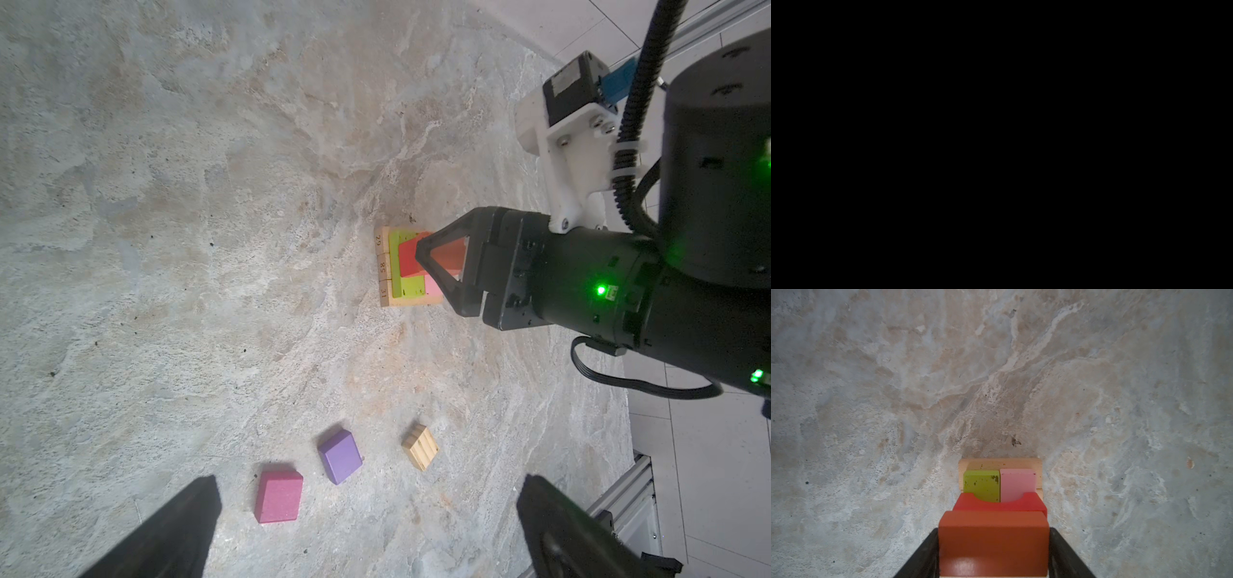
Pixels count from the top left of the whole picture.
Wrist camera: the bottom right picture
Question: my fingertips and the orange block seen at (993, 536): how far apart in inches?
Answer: 0.5 inches

